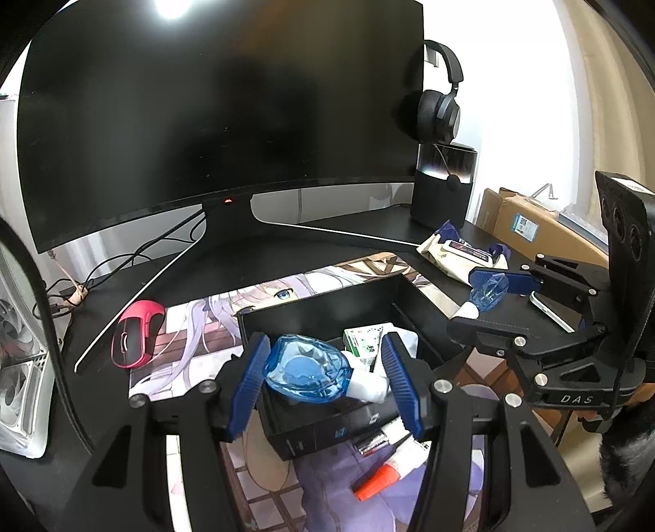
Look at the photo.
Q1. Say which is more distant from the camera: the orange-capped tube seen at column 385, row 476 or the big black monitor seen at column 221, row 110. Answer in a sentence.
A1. The big black monitor is further away.

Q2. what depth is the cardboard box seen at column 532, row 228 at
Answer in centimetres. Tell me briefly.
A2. Around 42.1 cm.

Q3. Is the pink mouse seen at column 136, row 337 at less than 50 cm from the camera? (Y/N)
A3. Y

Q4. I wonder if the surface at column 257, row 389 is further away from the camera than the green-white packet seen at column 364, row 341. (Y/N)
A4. N

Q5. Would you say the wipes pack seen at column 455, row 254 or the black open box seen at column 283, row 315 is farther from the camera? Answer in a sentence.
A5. The wipes pack is further away.

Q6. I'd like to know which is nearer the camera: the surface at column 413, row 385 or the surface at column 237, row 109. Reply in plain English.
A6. The surface at column 413, row 385, by the look of it.

